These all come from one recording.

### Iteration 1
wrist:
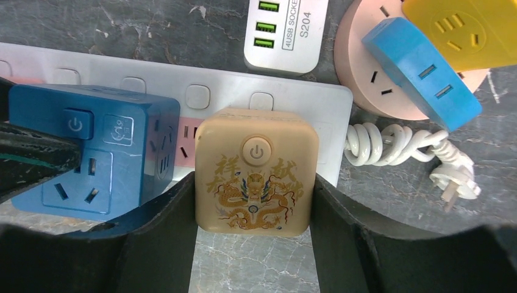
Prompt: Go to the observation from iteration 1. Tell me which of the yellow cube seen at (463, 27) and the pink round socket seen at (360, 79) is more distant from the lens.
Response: the pink round socket


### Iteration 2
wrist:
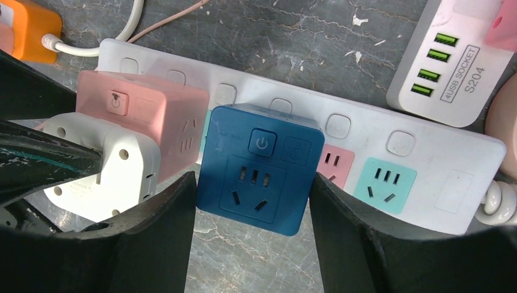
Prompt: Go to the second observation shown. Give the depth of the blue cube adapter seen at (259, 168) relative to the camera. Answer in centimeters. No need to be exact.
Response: 13 centimeters


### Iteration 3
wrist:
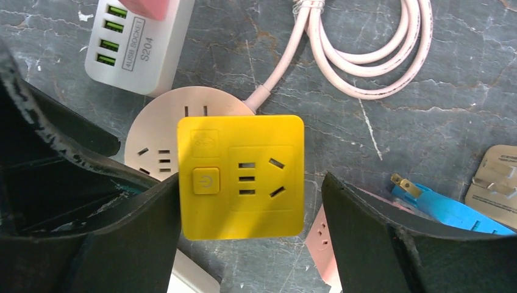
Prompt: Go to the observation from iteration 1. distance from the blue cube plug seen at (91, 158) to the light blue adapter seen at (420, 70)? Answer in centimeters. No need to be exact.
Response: 16 centimeters


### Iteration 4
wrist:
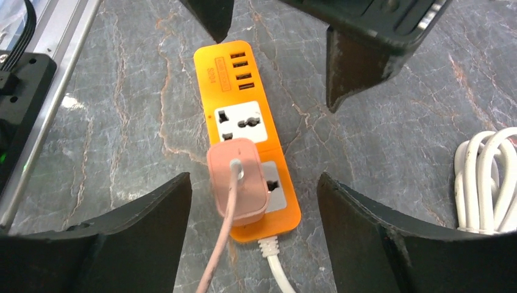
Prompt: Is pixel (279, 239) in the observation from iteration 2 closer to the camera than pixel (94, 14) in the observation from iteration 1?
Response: no

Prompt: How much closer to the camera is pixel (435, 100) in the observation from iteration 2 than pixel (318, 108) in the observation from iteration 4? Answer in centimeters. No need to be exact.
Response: 7 centimeters

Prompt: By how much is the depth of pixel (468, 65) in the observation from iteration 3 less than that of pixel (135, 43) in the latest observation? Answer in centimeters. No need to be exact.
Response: 5 centimeters

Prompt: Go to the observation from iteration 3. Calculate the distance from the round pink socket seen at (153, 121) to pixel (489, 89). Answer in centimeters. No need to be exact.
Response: 26 centimeters

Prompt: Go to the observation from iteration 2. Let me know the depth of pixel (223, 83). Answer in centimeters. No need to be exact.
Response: 19 centimeters

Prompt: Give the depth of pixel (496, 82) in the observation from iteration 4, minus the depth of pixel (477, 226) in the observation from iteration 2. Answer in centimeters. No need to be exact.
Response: 5 centimeters

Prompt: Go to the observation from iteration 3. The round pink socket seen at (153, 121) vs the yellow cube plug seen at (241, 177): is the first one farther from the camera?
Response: yes

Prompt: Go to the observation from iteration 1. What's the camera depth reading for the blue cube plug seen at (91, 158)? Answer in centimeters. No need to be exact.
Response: 12 centimeters

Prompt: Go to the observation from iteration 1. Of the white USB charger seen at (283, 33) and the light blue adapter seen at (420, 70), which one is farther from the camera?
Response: the white USB charger

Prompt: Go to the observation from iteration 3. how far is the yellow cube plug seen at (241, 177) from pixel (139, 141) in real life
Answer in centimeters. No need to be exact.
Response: 9 centimeters

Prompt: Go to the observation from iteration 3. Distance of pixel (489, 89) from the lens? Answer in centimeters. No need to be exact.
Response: 21 centimeters

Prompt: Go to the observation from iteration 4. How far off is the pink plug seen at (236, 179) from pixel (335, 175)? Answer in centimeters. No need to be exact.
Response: 11 centimeters

